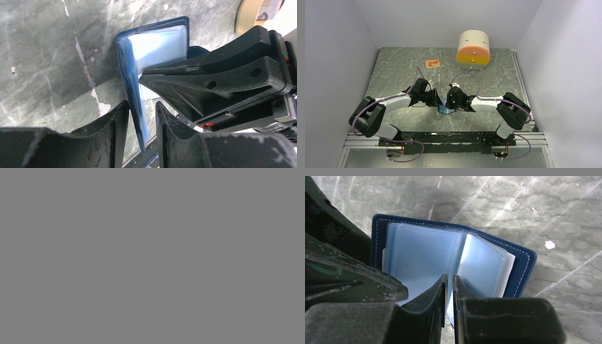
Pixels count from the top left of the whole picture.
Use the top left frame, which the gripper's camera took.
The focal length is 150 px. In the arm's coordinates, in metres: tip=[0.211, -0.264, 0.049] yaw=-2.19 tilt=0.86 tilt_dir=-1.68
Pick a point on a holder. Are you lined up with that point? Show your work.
Holder: at (157, 45)
Where the gripper would land, going straight down: (115, 86)
Gap right in the image ≈ 0.042 m
Gap up in the image ≈ 0.045 m
Image right, in the arm's axes = (cos(yaw), sin(yaw)) = (cos(-2.19), sin(-2.19)) = (-0.580, -0.814)
Image up, in the arm's axes = (-sin(yaw), cos(yaw)) = (0.814, -0.580)
Move = gap right × image right + gap up × image up = 0.042 × (-0.580, -0.814) + 0.045 × (0.814, -0.580) = (0.012, -0.060) m
Target = tip + move = (0.211, -0.264) + (0.012, -0.060) = (0.223, -0.324) m
Length of the move = √(0.012² + (-0.060)²) = 0.061 m
Lined up (within 0.02 m)? 0.061 ≥ 0.02, so no
